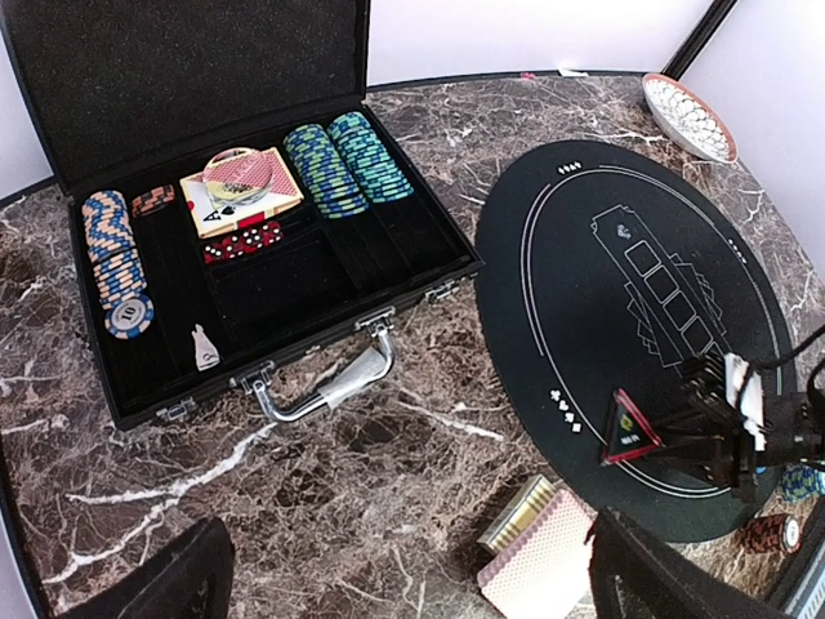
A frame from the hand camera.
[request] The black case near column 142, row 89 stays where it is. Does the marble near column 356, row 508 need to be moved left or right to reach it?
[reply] left
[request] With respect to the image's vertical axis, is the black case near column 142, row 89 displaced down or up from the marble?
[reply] up
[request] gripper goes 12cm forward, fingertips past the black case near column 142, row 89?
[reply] nope
